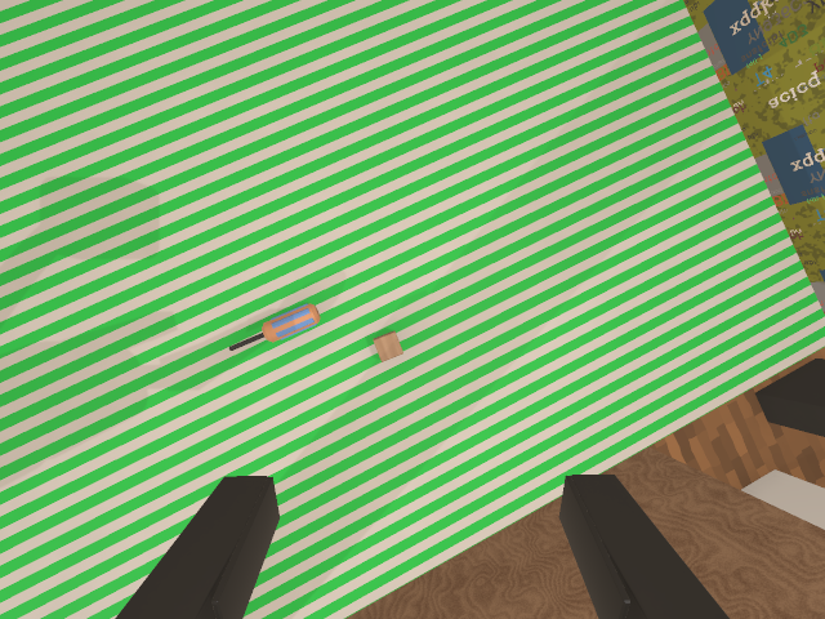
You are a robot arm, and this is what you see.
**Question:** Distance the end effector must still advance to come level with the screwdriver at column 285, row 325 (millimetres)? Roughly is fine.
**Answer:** 244 millimeters

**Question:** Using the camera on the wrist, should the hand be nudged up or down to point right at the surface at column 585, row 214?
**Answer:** Up

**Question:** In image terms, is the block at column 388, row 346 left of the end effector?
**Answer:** Yes

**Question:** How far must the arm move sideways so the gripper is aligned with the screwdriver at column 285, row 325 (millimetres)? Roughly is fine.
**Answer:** Left 111 millimeters

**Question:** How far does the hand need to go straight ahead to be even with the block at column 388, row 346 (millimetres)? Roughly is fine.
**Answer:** 245 millimeters

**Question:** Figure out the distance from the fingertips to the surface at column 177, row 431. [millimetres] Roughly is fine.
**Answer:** 337 millimeters

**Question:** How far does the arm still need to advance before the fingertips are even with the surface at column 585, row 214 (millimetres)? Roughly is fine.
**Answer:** 331 millimeters

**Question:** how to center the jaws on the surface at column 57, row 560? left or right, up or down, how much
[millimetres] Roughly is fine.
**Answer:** Left 300 millimeters; down 247 millimeters

